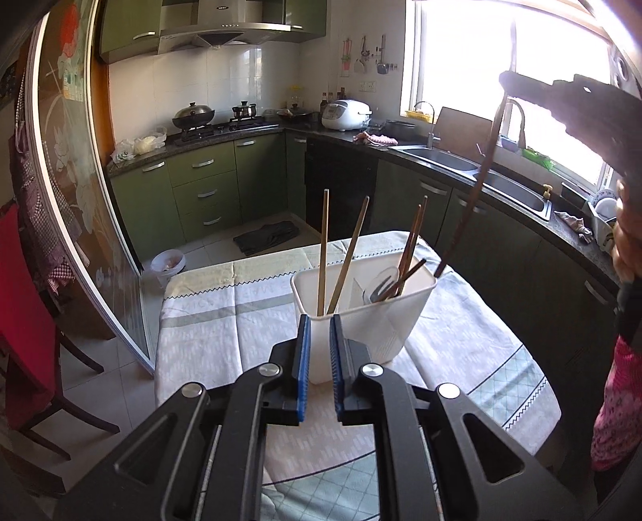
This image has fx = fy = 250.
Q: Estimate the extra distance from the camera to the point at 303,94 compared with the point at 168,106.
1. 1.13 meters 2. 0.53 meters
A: 2
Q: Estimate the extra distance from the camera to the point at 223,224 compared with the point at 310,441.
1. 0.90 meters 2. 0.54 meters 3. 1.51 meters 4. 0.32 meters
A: 3
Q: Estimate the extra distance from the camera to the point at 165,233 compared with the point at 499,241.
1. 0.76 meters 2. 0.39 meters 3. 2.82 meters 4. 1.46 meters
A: 1
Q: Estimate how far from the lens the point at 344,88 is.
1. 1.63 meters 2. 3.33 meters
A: 1
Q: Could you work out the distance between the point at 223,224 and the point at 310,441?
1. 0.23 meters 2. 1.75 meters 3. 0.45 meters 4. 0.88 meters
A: 2
